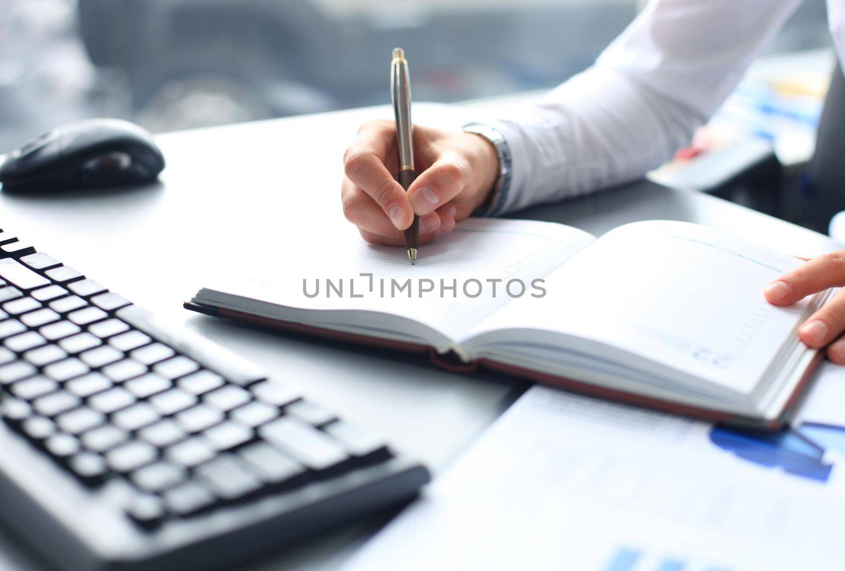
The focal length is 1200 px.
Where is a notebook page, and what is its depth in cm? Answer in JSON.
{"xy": [420, 286], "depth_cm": 63.1}
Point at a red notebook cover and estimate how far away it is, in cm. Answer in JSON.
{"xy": [524, 372], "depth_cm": 57.5}
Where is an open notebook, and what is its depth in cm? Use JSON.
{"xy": [561, 310], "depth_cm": 58.4}
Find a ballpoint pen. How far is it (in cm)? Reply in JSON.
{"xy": [404, 139], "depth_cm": 73.7}
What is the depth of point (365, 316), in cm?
59.5
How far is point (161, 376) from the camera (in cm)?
53.1
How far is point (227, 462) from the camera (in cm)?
48.2
